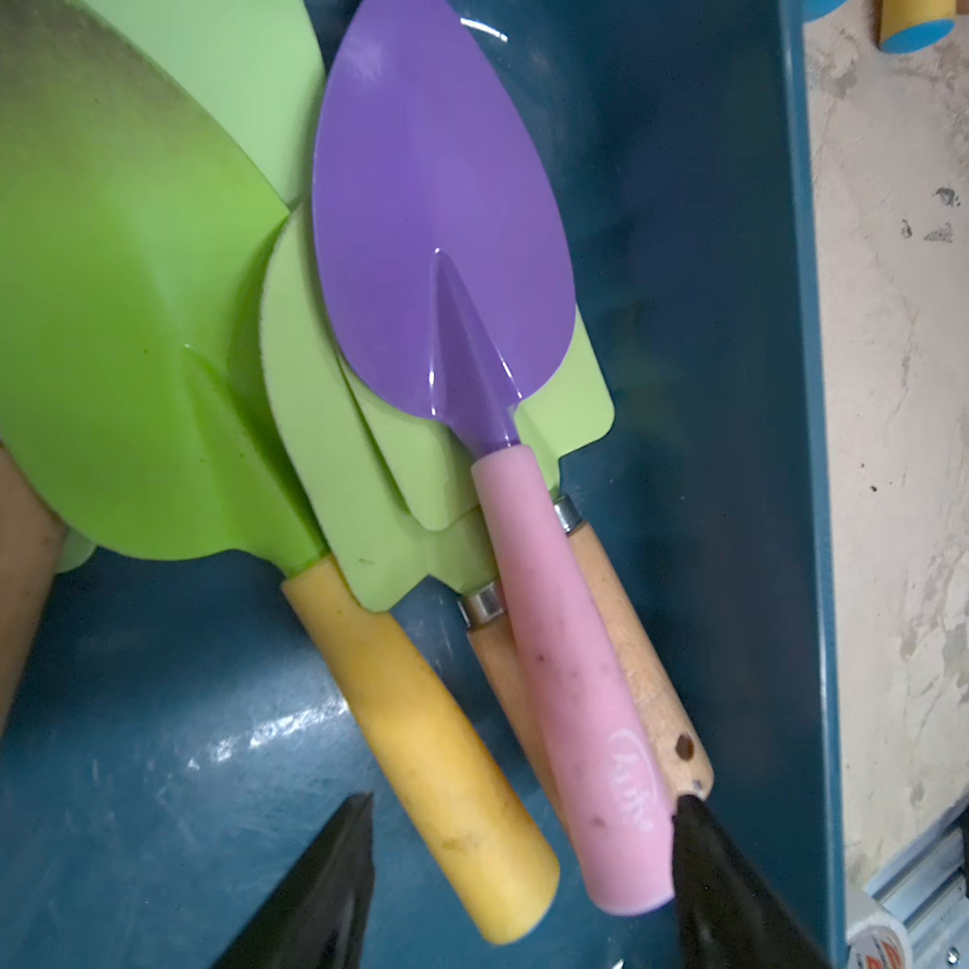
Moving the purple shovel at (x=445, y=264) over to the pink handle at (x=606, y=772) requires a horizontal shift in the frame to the right.
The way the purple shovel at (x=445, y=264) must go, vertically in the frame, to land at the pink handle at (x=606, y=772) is down.
